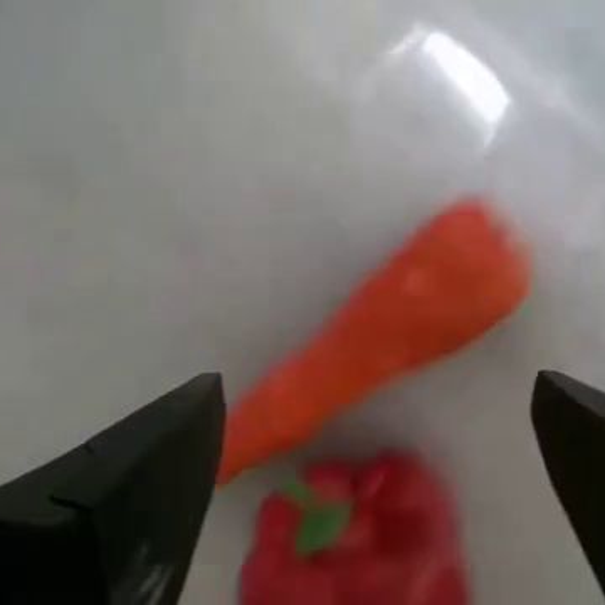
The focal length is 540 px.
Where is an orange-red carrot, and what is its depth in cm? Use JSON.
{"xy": [447, 288], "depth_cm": 15.9}
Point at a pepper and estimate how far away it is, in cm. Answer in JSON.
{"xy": [358, 531], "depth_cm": 15.6}
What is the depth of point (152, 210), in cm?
21.0
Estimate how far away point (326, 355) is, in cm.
17.9
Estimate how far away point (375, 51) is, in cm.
18.4
